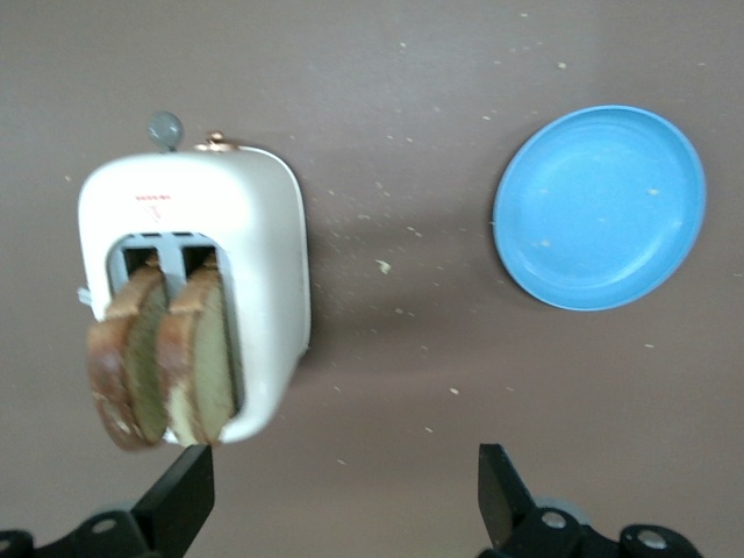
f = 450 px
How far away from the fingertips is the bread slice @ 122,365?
0.17 m
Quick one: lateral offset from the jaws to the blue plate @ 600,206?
right: 0.23 m
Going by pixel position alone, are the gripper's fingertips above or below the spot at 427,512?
above
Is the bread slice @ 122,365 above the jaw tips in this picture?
yes
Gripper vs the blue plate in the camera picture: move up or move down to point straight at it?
up
